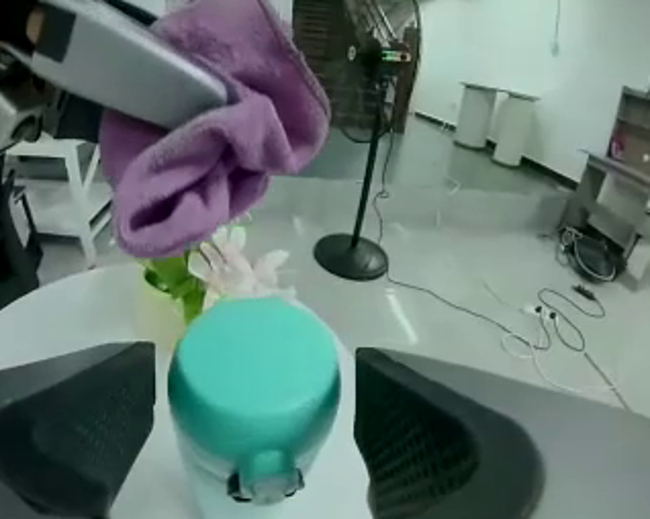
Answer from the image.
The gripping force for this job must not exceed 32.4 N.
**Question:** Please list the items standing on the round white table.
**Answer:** A teal-topped bottle and potted flowers

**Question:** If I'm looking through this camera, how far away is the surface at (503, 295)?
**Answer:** About 172.1 cm

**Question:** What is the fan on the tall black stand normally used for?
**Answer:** It is normally used to circulate air and cool people in a room.

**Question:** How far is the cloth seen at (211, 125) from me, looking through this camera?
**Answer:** About 9.3 cm

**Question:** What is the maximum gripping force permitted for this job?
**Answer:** 32.4 N

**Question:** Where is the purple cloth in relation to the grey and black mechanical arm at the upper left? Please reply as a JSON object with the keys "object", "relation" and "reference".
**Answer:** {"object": "purple cloth", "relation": "held by", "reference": "mechanical arm"}

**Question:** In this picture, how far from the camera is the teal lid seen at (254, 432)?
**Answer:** About 8.1 cm

